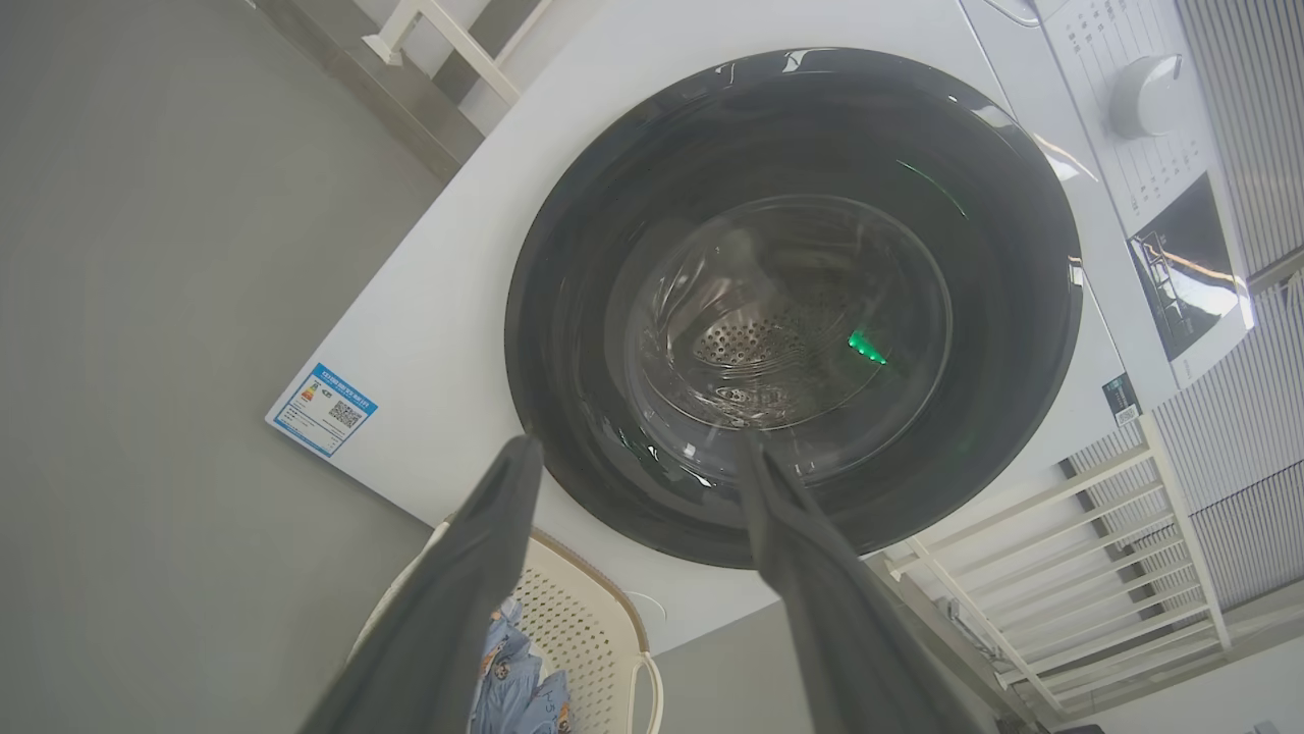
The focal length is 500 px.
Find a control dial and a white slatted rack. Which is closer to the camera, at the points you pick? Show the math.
Control dial: pixel (1151, 95), depth ≈ 33.1 cm
White slatted rack: pixel (1069, 552), depth ≈ 175.5 cm
Depths: 33.1 < 175.5
Closer: control dial
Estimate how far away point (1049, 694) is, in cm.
218.7
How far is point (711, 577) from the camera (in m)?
0.633
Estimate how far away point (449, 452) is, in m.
0.528
